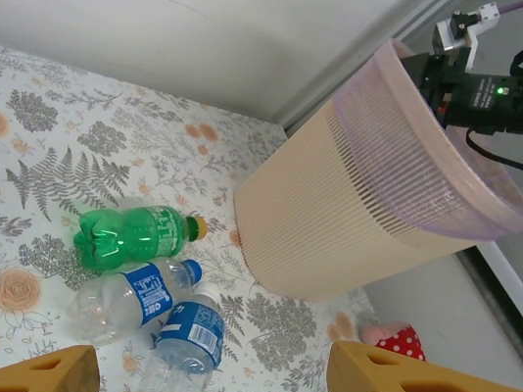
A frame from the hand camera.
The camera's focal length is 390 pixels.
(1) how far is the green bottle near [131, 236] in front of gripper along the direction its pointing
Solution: about 27.4 cm
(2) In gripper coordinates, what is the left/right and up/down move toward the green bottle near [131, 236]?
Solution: left 7.9 cm, down 11.2 cm
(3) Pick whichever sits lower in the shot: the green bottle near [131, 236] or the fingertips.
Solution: the fingertips
